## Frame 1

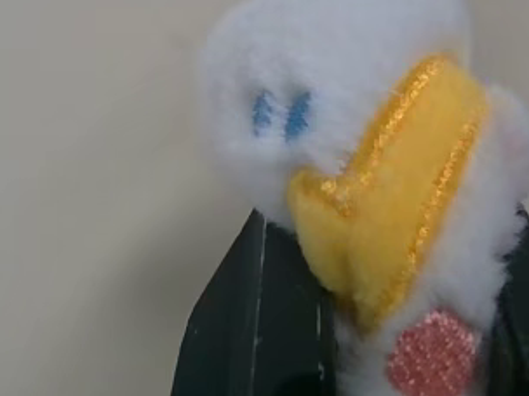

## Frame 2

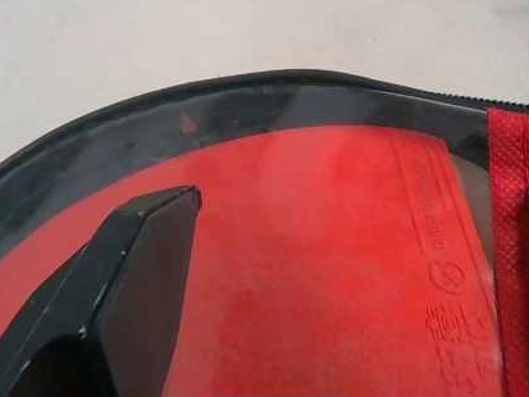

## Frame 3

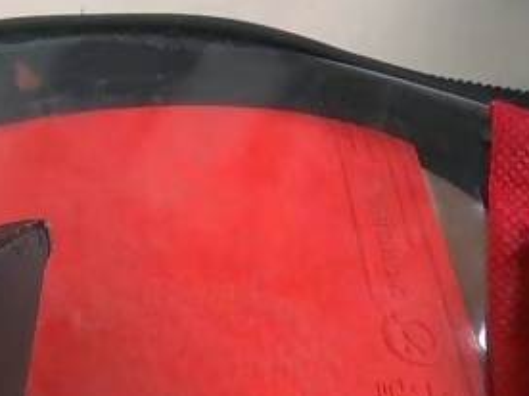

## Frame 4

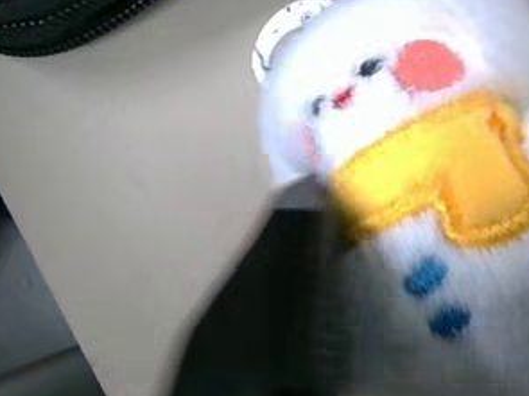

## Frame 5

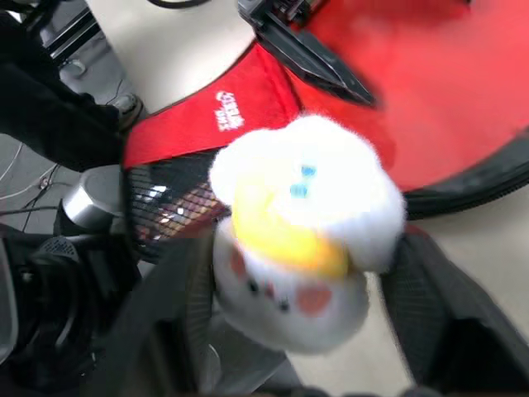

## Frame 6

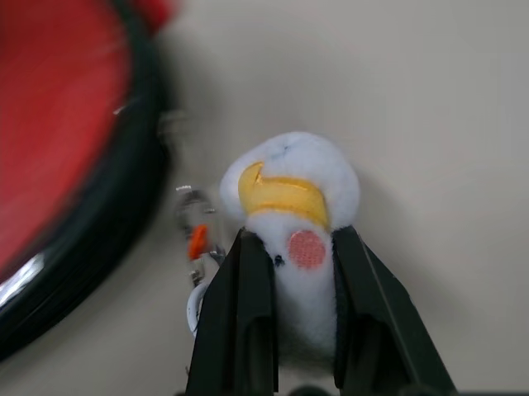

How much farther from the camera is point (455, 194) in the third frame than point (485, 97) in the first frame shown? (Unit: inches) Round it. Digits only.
2

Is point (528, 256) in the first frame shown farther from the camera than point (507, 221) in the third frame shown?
no

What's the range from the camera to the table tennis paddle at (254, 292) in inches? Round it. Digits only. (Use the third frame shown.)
5

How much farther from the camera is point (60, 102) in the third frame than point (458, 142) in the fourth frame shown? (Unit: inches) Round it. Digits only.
2

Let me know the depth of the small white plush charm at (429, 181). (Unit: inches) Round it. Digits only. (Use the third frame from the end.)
3

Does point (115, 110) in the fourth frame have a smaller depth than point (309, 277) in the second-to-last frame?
no

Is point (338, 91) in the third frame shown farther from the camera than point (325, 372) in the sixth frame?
yes

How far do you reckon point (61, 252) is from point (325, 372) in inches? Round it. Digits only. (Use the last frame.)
3

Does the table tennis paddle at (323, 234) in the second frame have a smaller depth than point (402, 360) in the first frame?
no

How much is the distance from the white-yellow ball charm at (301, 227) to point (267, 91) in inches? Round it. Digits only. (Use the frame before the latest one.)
6

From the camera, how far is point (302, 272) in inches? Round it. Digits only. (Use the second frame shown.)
4

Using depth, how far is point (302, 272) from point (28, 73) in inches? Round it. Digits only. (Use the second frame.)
7

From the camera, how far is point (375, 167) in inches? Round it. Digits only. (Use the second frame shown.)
5

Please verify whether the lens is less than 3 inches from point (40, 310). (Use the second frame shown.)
yes

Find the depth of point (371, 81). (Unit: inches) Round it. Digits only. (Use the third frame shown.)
5

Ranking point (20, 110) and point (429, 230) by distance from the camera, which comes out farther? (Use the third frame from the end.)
point (20, 110)

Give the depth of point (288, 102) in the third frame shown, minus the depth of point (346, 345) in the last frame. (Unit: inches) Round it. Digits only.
3

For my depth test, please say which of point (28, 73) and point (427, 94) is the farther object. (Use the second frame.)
point (28, 73)

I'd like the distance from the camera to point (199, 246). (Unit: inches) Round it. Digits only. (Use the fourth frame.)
6

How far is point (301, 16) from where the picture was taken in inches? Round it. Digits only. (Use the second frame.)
8

